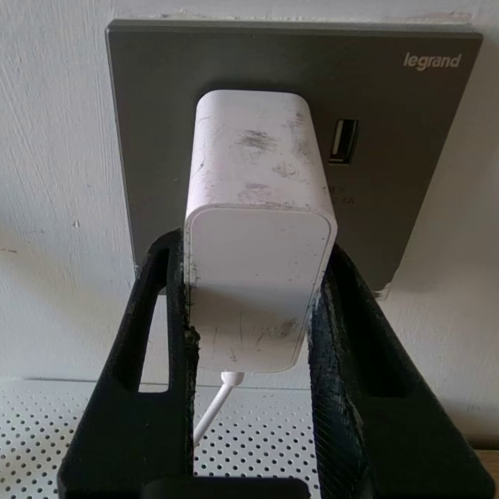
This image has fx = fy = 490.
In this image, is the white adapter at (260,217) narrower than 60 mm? yep
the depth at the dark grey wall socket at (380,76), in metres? around 0.116 m
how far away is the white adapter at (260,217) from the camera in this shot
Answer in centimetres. around 9.5 cm
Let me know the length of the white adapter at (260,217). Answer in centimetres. around 6.8 cm
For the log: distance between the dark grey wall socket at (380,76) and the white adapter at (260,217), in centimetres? around 5.1 cm
